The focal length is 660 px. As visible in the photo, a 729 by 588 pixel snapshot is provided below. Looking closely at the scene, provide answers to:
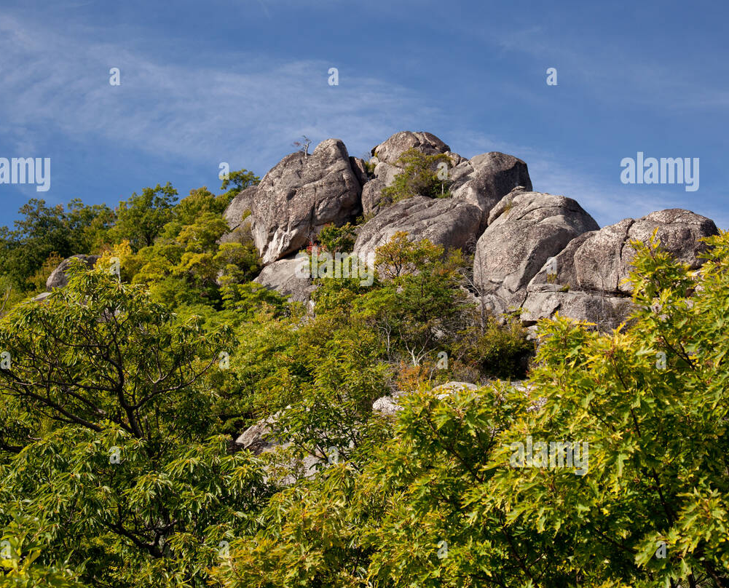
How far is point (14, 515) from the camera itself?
7227mm

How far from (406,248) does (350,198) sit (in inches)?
557

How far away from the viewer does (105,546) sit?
9.69 m

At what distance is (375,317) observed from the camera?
96.8 ft

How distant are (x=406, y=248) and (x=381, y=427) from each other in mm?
24143

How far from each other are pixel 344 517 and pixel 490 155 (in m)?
41.2

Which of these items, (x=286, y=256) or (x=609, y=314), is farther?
(x=286, y=256)

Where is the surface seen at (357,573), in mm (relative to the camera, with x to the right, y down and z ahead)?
(-80, 3280, 7703)

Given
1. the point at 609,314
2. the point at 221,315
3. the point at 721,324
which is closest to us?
the point at 721,324

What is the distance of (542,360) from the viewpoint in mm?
6875

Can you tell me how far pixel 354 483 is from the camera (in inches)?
349

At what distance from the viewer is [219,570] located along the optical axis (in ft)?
20.7

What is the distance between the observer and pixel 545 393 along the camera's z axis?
19.3 feet

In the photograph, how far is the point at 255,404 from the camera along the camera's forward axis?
18.9 metres

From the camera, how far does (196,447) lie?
10117mm

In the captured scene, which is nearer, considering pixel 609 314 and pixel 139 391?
pixel 139 391

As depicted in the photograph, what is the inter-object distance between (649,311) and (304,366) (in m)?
17.3

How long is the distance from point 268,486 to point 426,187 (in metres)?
37.2

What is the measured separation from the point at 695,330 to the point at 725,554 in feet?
6.13

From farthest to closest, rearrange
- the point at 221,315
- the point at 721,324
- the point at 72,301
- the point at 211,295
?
the point at 211,295, the point at 221,315, the point at 72,301, the point at 721,324

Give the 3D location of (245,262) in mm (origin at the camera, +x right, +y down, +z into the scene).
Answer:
(-8415, -2231, 46091)

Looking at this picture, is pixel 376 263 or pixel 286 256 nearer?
pixel 376 263

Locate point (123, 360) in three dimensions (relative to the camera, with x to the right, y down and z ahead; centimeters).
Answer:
(-444, 122, 1194)
